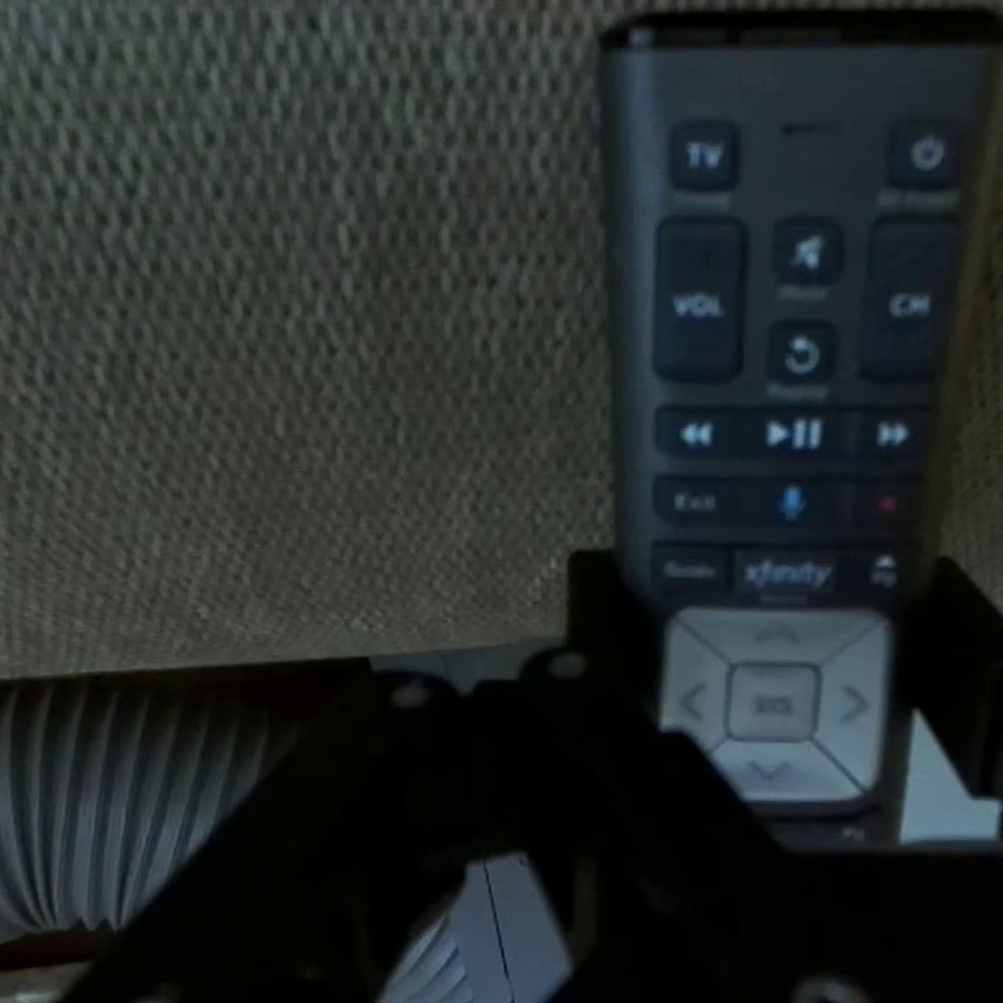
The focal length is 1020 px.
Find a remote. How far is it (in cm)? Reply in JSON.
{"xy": [801, 127], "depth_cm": 11.7}
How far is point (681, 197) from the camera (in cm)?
12.2
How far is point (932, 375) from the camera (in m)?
0.131
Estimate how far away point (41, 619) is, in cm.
20.0
